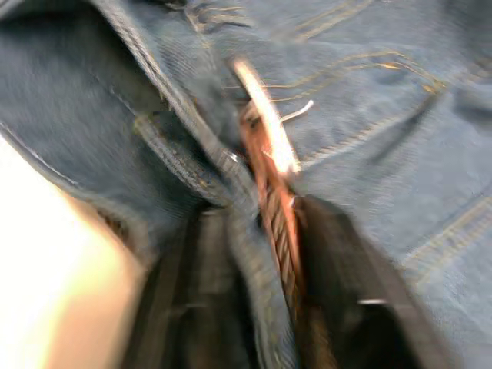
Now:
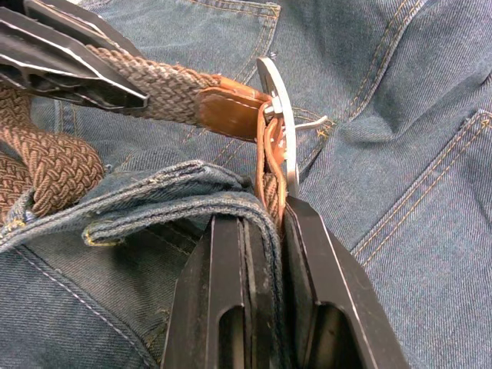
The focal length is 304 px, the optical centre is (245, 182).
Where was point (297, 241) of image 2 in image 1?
on the gripper
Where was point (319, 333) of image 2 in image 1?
on the gripper
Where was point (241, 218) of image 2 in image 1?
moved
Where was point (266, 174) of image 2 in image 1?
moved
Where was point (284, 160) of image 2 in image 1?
moved
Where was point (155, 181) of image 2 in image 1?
moved
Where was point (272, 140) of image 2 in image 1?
moved
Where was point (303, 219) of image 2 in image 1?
on the gripper
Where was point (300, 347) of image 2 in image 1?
on the gripper
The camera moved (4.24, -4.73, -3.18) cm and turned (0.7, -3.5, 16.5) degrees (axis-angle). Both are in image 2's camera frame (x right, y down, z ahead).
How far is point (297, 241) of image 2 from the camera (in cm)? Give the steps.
Match in image 1: it moves with the camera, so can't triangulate
Estimated depth ≈ 6.9 cm
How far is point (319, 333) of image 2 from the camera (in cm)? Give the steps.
Match in image 1: it moves with the camera, so can't triangulate
Estimated depth ≈ 6.1 cm
